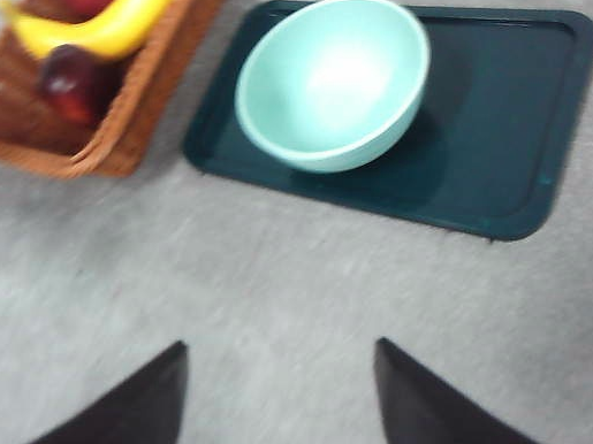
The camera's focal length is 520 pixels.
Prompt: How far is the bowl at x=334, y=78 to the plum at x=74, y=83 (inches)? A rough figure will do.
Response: 8

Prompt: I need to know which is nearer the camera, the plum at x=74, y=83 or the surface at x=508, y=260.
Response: surface at x=508, y=260

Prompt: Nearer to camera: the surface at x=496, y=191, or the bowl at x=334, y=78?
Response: surface at x=496, y=191

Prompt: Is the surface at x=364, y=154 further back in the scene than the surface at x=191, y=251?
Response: No.

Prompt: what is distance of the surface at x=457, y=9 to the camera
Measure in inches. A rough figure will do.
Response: 15

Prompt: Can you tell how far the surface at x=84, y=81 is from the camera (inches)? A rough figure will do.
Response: 16

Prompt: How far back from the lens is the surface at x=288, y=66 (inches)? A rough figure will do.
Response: 14

